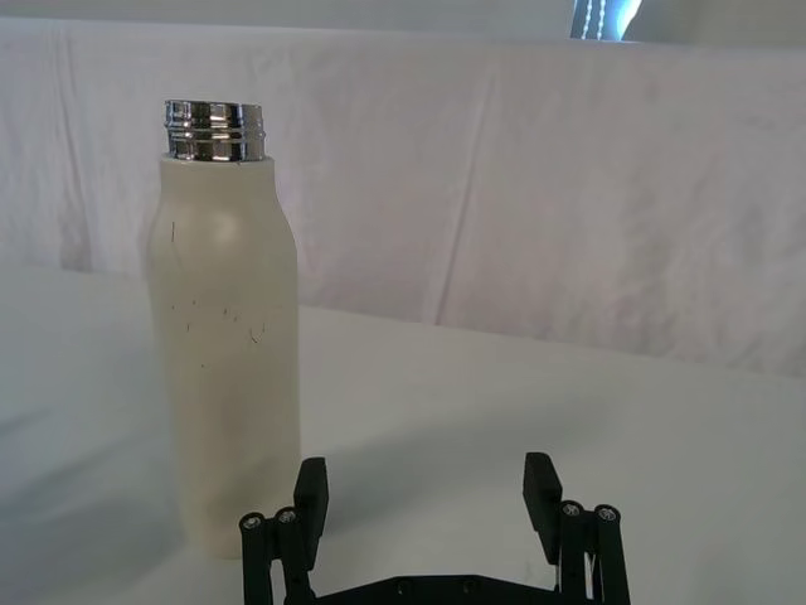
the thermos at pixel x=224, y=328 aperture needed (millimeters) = 62
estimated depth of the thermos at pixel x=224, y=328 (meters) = 0.213
